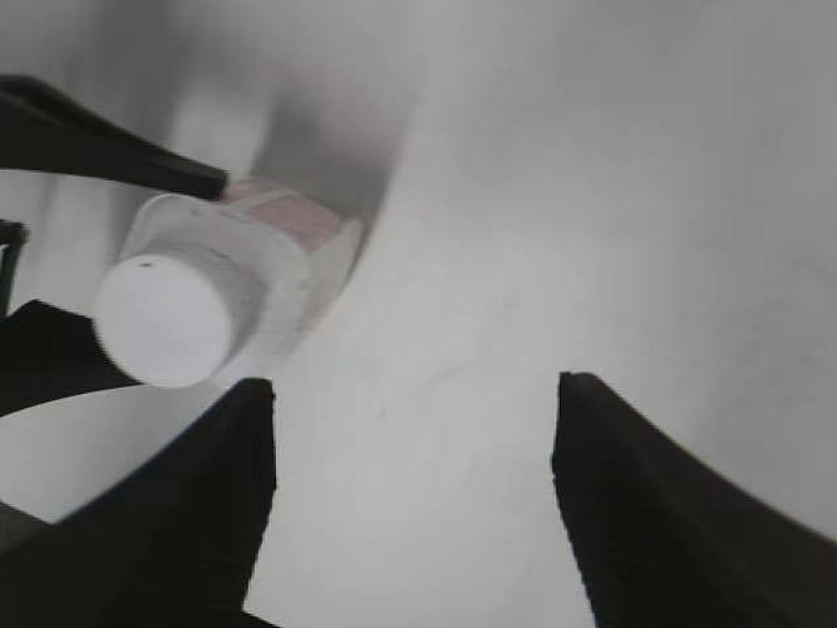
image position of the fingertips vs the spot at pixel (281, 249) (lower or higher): lower
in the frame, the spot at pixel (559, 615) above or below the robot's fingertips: below
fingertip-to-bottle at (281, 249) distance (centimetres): 9.3
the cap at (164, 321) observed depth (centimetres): 17.1
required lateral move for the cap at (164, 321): left
